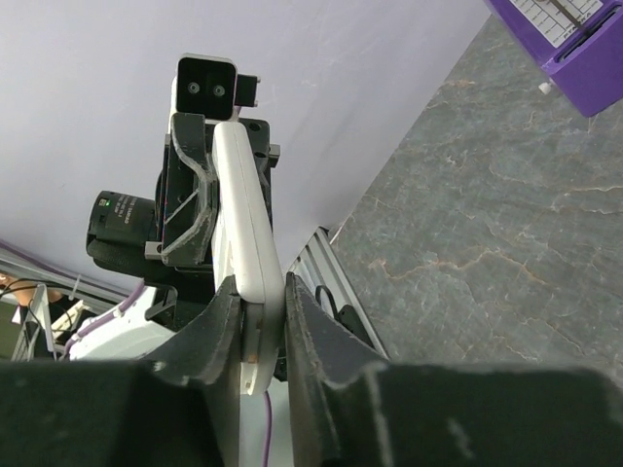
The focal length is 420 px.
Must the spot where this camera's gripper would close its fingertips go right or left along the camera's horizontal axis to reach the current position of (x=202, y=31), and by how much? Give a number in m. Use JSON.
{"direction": "left", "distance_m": 0.140}

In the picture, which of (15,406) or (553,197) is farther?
(553,197)

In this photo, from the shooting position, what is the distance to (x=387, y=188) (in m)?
0.667

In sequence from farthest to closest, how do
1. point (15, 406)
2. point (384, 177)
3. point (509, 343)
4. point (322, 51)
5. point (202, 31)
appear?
point (384, 177) > point (322, 51) > point (202, 31) > point (509, 343) > point (15, 406)

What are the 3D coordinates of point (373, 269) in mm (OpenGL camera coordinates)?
(87, -51, -619)

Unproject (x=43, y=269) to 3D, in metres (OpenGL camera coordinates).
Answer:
(-0.476, -0.063, -0.700)

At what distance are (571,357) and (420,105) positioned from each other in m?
0.482

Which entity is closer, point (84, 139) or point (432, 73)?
point (84, 139)

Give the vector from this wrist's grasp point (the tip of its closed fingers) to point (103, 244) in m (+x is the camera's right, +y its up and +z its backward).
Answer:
(-0.146, 0.009, -0.165)

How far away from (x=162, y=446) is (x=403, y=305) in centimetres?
52.1

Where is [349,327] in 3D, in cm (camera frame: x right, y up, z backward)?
(5.2, -13.1, -59.6)

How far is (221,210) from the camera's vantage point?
17.7 centimetres

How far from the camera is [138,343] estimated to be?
423mm

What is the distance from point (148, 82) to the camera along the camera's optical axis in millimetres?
605

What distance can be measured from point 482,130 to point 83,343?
548 millimetres

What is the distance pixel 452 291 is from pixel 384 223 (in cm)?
17.8

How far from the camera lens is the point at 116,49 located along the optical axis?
1.881ft

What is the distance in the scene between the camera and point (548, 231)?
422mm

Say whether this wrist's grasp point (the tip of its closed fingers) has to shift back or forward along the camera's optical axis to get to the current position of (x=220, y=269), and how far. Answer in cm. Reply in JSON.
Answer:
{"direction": "forward", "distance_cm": 2.7}

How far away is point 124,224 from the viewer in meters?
0.312

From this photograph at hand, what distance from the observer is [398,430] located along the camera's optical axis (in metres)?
0.031

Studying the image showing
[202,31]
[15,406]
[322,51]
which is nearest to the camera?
[15,406]

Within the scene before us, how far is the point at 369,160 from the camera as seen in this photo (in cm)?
75.6

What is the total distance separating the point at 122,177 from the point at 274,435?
47.9cm

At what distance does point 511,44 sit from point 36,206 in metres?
0.744

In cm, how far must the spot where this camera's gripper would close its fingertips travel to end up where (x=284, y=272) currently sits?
70.3
